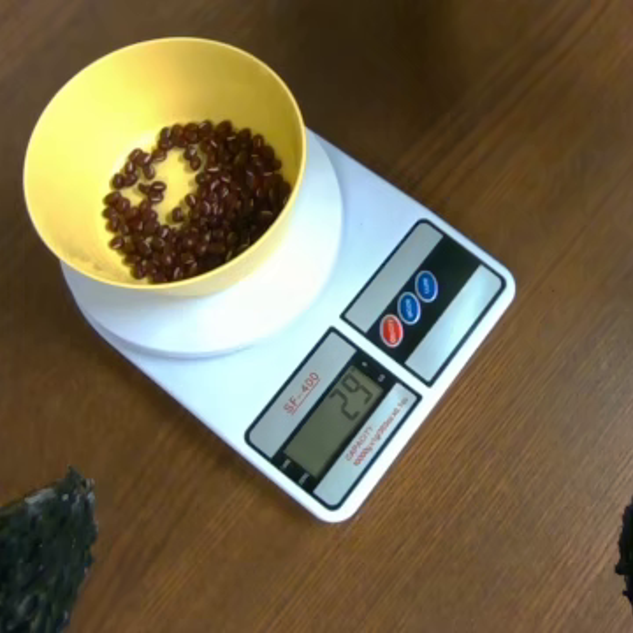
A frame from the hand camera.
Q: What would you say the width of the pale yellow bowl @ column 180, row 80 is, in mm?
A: Maybe 116 millimetres.
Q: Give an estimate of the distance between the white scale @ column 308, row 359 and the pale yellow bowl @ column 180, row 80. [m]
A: Estimated: 0.146 metres.
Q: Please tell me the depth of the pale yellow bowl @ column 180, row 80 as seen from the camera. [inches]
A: I'd estimate 10.6 inches.
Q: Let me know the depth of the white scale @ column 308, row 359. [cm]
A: Approximately 27.6 centimetres.
